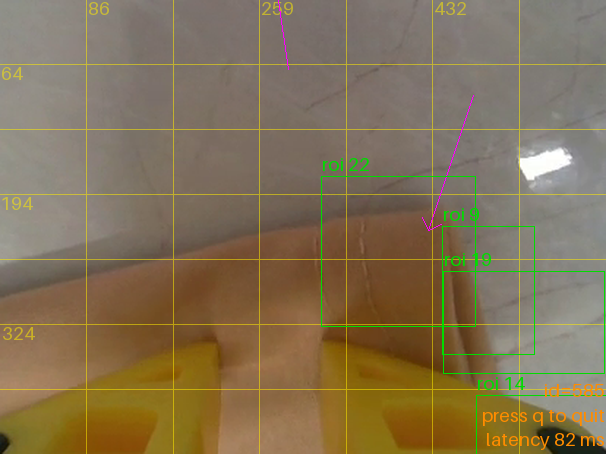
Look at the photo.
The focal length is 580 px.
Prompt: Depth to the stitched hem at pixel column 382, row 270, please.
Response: About 8.2 centimetres.

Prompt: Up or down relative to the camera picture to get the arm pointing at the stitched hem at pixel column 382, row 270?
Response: Up.

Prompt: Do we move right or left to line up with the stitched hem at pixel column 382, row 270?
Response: Right.

